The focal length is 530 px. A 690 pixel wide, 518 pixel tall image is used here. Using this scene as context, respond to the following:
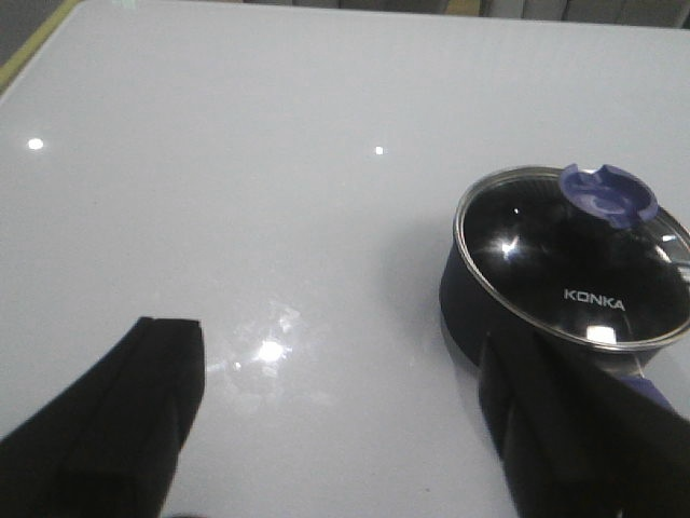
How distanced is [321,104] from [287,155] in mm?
107

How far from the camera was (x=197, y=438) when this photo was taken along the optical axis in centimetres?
34.8

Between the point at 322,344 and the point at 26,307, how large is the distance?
22.9 cm

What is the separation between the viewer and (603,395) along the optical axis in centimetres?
7.9

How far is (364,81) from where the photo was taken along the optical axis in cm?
67.7

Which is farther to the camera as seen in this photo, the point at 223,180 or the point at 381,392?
the point at 223,180

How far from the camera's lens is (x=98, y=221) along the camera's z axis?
1.559ft

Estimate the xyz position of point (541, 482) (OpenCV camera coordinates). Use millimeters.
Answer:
(29, 36, 78)

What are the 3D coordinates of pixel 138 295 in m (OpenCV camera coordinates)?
(-0.166, 0.048, 0.425)

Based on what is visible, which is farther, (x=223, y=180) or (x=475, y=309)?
(x=223, y=180)

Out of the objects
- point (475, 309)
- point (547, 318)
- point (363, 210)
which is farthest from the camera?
point (363, 210)

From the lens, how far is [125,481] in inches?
2.70

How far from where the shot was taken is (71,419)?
0.075 m

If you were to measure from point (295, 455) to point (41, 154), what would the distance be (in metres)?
0.397

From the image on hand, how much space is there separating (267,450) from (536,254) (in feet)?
0.720

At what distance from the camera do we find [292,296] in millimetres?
435

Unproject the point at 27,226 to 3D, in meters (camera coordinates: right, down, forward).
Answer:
(-0.278, -0.008, 0.466)

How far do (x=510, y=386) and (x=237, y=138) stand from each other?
0.522m

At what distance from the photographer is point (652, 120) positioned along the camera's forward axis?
658 millimetres

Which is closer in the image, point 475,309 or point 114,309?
point 475,309

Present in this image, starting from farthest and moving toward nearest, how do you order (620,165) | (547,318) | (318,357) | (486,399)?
1. (620,165)
2. (318,357)
3. (547,318)
4. (486,399)

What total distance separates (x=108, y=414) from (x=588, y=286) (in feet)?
1.031

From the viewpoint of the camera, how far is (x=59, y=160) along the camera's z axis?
0.528m
